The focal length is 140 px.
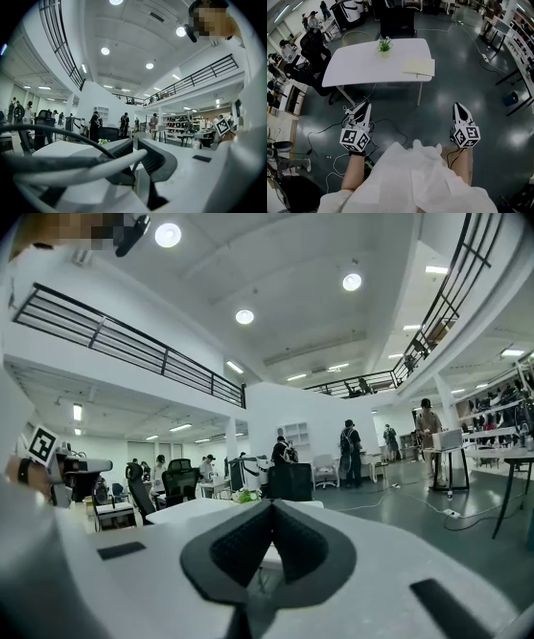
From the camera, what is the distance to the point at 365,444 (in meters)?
3.500

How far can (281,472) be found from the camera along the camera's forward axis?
153.8cm

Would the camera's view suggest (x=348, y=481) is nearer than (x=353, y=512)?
No

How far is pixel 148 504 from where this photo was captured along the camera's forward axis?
1085 mm

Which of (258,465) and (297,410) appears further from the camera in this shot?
(297,410)

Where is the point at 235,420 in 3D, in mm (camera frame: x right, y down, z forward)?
(-1040, -207, 4671)

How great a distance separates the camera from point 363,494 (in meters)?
2.438

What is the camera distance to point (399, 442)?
4.712 m

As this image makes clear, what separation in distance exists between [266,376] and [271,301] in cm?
405.3

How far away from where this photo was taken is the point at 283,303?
424.3 cm

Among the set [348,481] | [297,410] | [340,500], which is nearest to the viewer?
[340,500]

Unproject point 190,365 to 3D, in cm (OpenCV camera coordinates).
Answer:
(-211.9, -168.3, 356.6)

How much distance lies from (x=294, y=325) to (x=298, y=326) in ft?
0.655

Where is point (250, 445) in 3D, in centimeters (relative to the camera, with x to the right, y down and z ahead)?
(-57.3, 68.8, 499.0)

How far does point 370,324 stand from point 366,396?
3170mm

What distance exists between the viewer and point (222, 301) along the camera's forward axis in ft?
12.856

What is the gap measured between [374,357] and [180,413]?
8.702 m

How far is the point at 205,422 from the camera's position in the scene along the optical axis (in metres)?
5.113

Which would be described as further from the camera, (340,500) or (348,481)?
(348,481)

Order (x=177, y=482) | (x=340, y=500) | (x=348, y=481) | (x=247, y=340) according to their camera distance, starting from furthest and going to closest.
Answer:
1. (x=247, y=340)
2. (x=348, y=481)
3. (x=340, y=500)
4. (x=177, y=482)

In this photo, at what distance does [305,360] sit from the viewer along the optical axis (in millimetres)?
7495

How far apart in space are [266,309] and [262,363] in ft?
10.565

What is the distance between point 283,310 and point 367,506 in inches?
249.47
